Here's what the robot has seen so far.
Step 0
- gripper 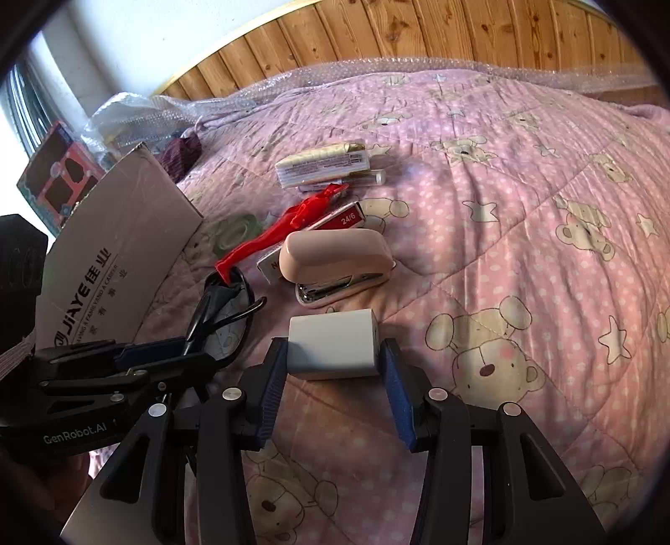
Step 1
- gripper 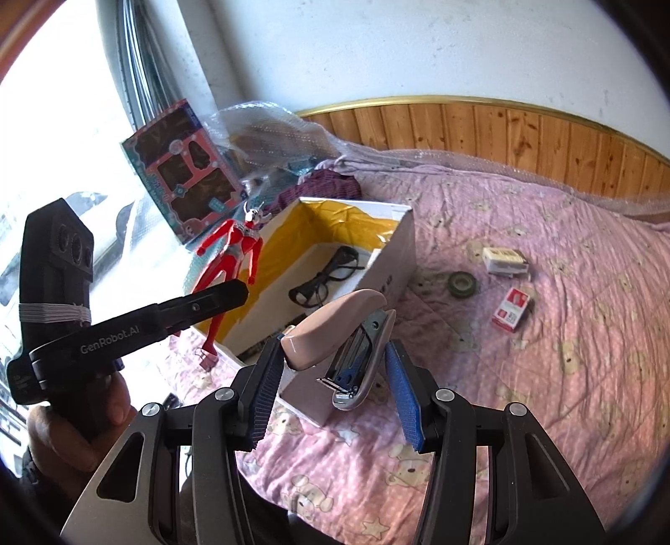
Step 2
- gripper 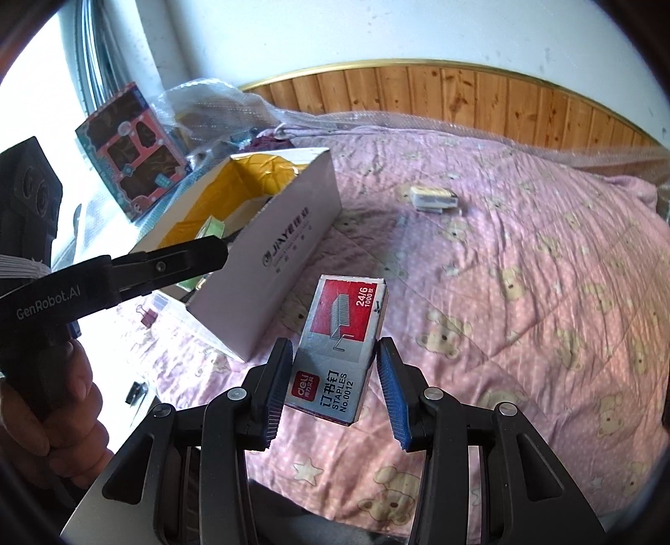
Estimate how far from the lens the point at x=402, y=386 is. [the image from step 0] It's 0.083m away.
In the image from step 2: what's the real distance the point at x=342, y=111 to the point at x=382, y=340 Straight line: 0.791m.
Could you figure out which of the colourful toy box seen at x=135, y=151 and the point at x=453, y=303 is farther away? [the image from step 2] The colourful toy box seen at x=135, y=151, it's more distant.
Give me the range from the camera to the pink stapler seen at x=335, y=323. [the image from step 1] Around 0.117m.
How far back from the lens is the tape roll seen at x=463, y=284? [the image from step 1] I'd say 0.378m.
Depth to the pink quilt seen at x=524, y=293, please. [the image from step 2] Maybe 0.269m.
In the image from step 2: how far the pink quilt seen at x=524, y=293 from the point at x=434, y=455 About 0.316m apart.
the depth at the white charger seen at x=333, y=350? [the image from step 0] Roughly 0.112m from the viewpoint.
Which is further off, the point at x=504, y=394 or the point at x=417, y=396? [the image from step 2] I'd go with the point at x=504, y=394.
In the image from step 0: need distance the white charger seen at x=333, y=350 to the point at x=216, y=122 That's roughly 0.721m.
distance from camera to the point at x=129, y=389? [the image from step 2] 1.022m or so.
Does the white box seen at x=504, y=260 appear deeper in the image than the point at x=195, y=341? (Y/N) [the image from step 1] N
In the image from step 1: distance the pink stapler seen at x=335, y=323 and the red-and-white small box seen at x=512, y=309 About 0.321m apart.
